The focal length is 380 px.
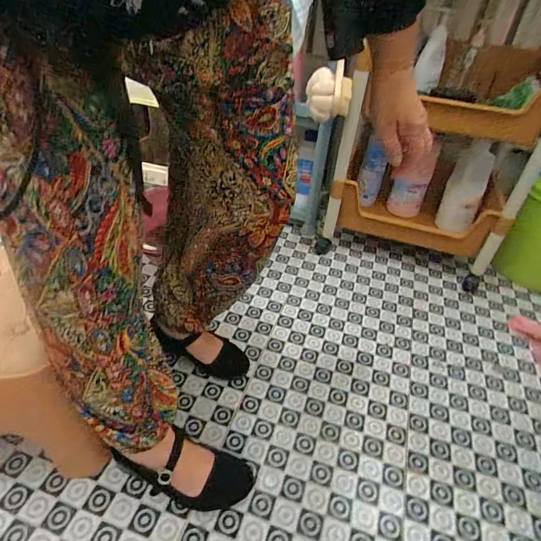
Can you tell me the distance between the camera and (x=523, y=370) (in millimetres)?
824

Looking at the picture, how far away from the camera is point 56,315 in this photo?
35.3cm

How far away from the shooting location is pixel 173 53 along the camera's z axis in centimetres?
37.0

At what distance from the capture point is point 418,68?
943 mm

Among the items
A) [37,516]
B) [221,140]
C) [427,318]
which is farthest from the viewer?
[427,318]

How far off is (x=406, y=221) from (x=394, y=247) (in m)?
0.09

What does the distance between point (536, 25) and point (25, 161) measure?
1102 millimetres

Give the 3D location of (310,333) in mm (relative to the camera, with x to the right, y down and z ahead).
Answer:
(90, 141, 840)

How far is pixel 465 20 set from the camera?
2.939 feet

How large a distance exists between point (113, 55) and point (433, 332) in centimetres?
82.2

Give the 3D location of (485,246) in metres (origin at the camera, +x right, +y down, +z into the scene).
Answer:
(0.540, -0.061, 0.952)

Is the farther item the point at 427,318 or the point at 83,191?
the point at 427,318

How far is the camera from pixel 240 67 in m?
0.40

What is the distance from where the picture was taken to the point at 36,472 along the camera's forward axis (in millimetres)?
575

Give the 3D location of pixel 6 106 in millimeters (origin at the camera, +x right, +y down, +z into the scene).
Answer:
(-201, -125, 289)

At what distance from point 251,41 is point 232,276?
1.006 feet

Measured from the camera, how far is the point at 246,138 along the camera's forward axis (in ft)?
1.41

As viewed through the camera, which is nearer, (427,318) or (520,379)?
(520,379)

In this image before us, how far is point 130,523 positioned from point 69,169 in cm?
49.7

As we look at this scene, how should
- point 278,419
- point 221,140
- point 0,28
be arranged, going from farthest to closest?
point 278,419 > point 221,140 > point 0,28

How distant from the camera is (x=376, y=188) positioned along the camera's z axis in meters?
1.14

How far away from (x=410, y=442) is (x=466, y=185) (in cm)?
68.5

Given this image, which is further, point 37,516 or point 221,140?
point 37,516
